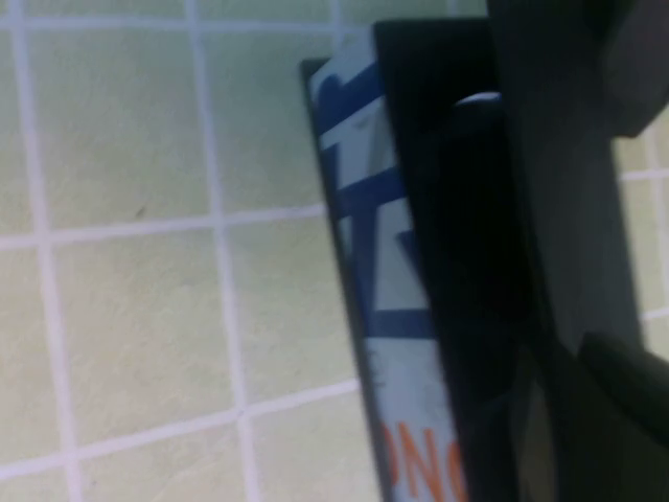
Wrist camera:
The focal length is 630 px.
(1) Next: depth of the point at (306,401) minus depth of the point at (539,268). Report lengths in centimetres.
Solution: 5 cm
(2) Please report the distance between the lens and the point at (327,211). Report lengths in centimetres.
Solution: 17 cm
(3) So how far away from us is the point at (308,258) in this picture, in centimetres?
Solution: 17 cm
